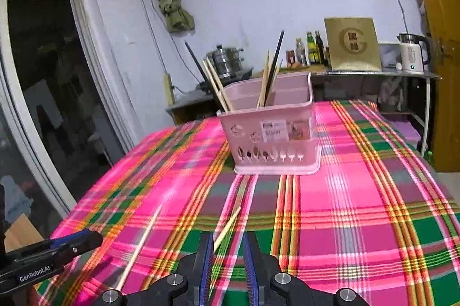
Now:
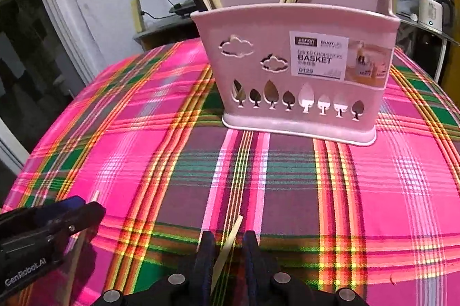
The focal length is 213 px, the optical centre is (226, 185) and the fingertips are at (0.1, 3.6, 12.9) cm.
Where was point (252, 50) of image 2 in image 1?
[245, 131]
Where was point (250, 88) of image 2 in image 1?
[246, 151]
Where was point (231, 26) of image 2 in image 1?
[234, 120]
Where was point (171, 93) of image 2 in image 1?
[204, 156]
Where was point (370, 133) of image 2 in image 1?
[312, 166]
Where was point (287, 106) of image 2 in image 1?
[265, 159]
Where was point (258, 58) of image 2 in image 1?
[248, 135]
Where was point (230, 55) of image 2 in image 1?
[235, 134]
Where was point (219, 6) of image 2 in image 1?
[230, 108]
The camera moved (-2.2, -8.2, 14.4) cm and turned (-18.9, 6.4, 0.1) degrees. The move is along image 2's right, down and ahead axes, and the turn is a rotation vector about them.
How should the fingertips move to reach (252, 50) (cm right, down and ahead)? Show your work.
Match in image 1: (245, 131)
Lens distortion: too large to triangulate
Depth ≈ 12.4 cm
Right of the camera ≈ 1.8 cm
Down from the camera ≈ -9.2 cm
Offset = (right, down, depth) - fingertips = (1.8, -9.2, 12.4) - (0.1, 3.6, 12.9) = (1.7, -12.8, -0.5) cm
Between the fingers? no
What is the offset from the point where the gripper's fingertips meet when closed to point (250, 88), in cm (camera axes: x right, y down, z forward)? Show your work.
Match in image 1: (246, 151)
Lens distortion: small
Corrected for the turn = (246, 151) rotated by (18.9, -6.4, -0.1) degrees = (223, 72)
Shift in x = 223 - 250 = -27 px
Pixels from centre = 223 - 226 = -3 px
Depth = (focal length * move right - pixels from centre * move ahead) / shift = (213 * (-2.2) - (-3) * 14.4) / (-27) = (-468.6 - (-43.2)) / (-27) = -425.4 / (-27) = 15.8 cm
Right of the camera ≈ 1.9 cm
Down from the camera ≈ -7.8 cm
Offset = (right, down, depth) - fingertips = (1.9, -7.8, 15.8) - (0.1, 3.6, 12.9) = (1.8, -11.4, 2.9) cm
Between the fingers? no
